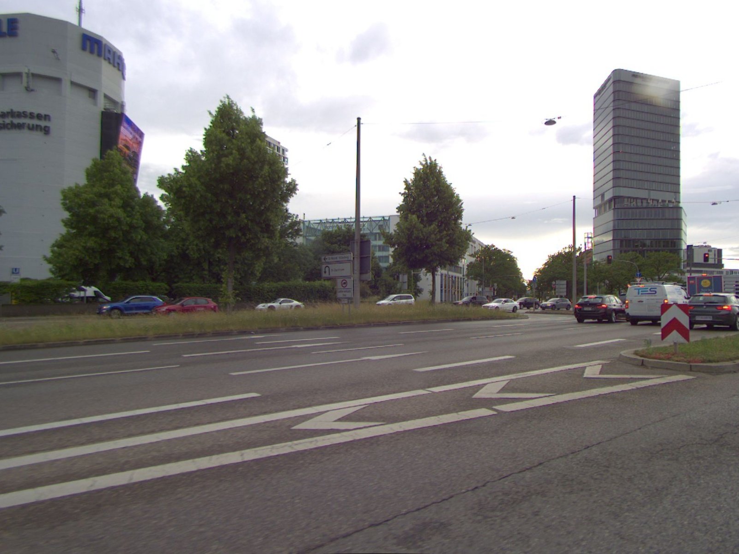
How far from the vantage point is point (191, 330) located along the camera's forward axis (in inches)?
660

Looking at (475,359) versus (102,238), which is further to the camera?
(102,238)

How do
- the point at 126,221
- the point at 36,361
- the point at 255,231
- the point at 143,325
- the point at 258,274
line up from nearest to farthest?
the point at 36,361, the point at 143,325, the point at 255,231, the point at 126,221, the point at 258,274

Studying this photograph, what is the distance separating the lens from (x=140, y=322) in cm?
1647

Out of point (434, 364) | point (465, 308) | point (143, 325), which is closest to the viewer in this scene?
point (434, 364)

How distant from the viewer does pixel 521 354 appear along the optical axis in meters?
9.32

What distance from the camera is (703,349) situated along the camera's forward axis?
28.5 feet

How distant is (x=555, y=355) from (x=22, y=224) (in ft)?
217

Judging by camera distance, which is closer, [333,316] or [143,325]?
[143,325]

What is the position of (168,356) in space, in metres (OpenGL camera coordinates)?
(-4.35, -1.66, -9.97)

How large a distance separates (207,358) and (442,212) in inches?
859

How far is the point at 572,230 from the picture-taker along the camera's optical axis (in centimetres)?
4802

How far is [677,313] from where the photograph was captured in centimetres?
902

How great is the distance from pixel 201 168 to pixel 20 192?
5156 cm

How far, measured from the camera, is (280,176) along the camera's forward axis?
70.0ft

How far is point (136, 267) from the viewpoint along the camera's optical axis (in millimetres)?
39098

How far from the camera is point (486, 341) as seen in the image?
39.1ft

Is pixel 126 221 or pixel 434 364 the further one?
pixel 126 221

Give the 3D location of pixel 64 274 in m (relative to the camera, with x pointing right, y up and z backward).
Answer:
(-23.16, 0.15, -35.13)

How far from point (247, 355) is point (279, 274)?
140ft

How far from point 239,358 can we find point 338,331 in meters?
6.79

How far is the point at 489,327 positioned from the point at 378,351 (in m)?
7.96

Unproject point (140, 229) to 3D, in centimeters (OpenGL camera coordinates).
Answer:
(-1856, 371, -3732)
